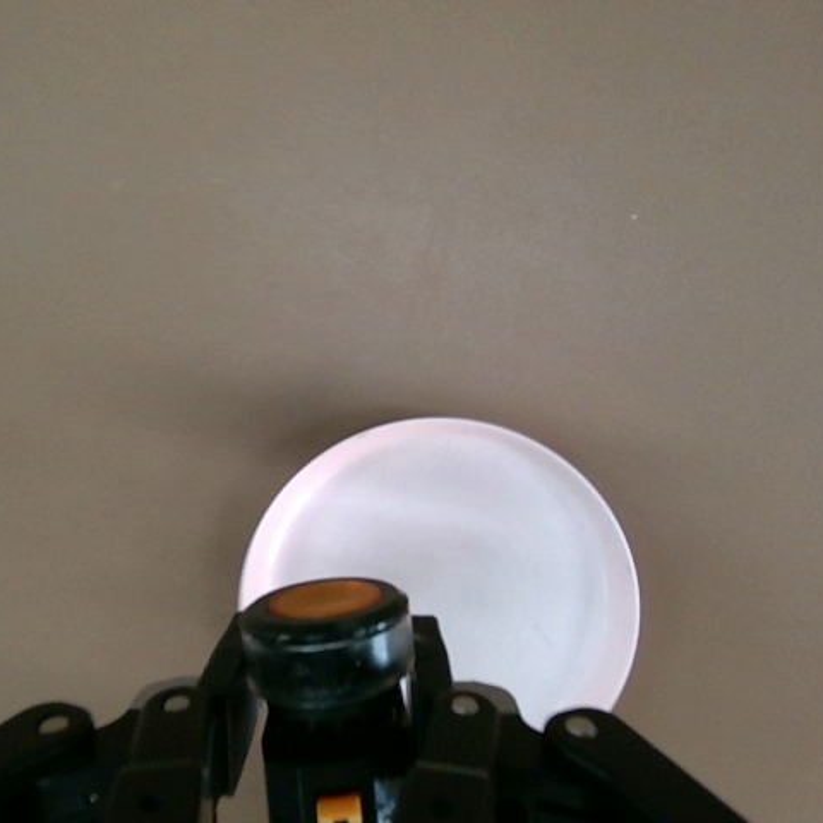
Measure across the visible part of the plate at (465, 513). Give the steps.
Real size ≈ 17.2 cm
Opposite edges: (288, 482), (639, 625)
Size in pixels = √((639 − 288)² + (625 − 482)²) = 379 px
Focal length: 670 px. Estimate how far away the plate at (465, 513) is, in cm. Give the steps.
Distance from the camera = focal length × real size / size in pixels = 670 × 17.2 / 379 = 30.4 cm
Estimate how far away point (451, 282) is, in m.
0.307
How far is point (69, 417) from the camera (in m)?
0.326
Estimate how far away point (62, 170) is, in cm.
31.2
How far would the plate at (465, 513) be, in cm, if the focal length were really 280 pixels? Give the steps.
Distance from the camera = focal length × real size / size in pixels = 280 × 17.2 / 379 = 12.7 cm
